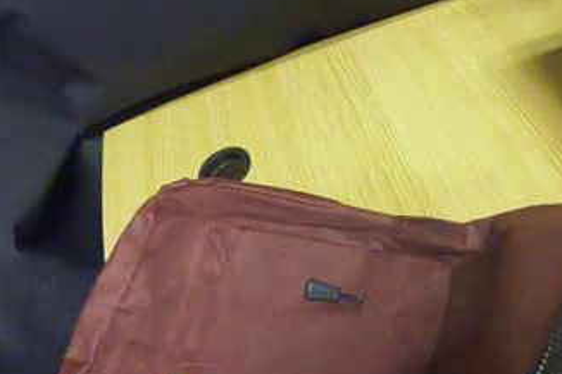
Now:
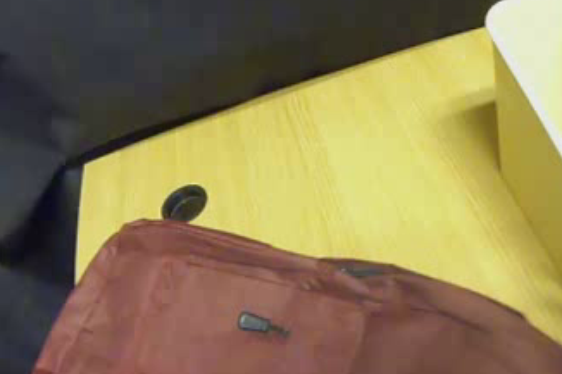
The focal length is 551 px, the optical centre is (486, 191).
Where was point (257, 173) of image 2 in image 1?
[305, 131]
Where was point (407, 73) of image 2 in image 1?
[460, 20]
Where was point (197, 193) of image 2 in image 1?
[238, 156]
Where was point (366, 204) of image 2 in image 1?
[432, 160]
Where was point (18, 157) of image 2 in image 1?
[30, 129]
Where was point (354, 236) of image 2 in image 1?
[422, 194]
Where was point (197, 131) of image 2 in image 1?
[231, 89]
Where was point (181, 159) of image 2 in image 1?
[215, 120]
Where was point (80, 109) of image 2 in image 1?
[100, 69]
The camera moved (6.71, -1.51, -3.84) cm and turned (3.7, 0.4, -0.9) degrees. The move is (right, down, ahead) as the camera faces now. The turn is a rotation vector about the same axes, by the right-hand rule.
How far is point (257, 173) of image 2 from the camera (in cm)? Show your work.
In image 1: (305, 131)
Lens distortion: too large to triangulate
Depth ≈ 57.2 cm
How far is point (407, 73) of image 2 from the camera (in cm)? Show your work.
In image 1: (460, 20)
Lens distortion: too large to triangulate
Depth ≈ 66.4 cm
